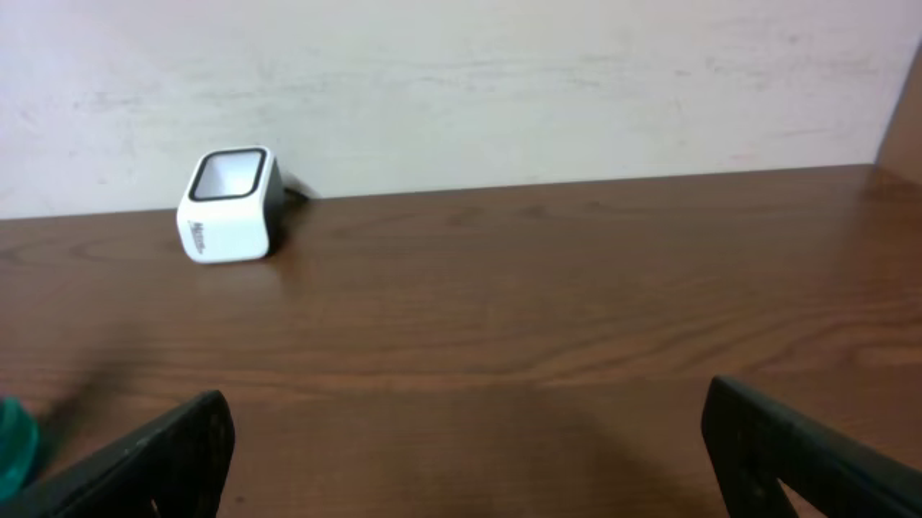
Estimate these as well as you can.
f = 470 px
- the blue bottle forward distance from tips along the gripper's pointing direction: 0.140 metres
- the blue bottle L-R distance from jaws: left 0.267 metres
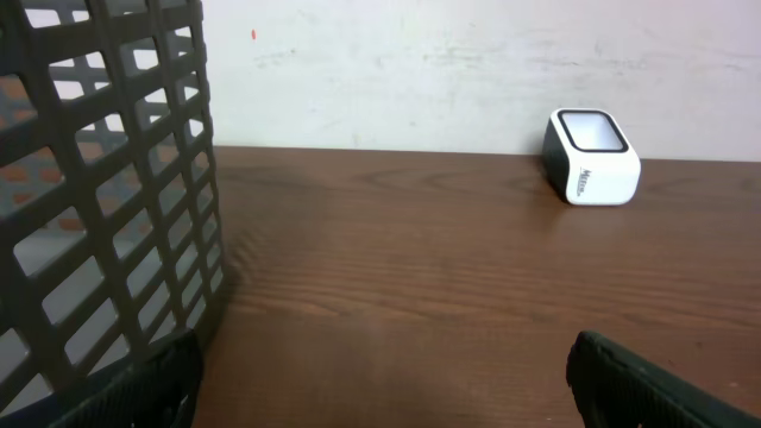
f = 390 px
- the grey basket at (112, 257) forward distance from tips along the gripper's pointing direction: 0.067 metres
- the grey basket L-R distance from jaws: left 0.115 metres
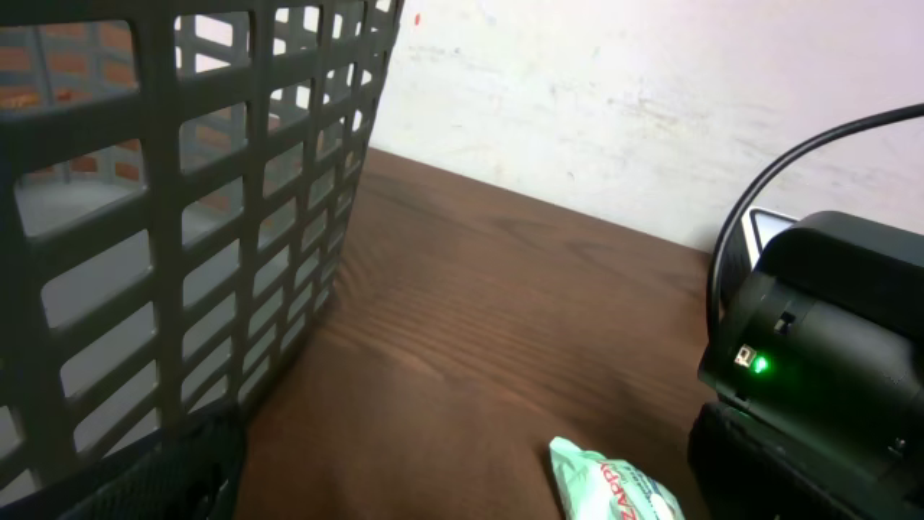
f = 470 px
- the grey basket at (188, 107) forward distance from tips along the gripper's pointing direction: 0.038 metres
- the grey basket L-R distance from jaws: left 0.061 metres
